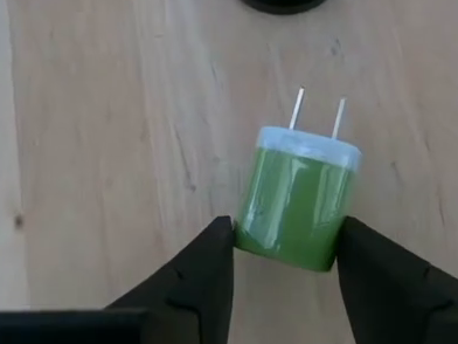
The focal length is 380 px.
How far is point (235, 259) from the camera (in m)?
0.12
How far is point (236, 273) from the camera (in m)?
0.12
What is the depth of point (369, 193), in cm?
12.5
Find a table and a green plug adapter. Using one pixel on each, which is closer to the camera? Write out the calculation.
Table: at (82, 160), depth ≈ 13.0 cm
Green plug adapter: at (297, 203), depth ≈ 9.5 cm
Depths: 9.5 < 13.0
Closer: green plug adapter
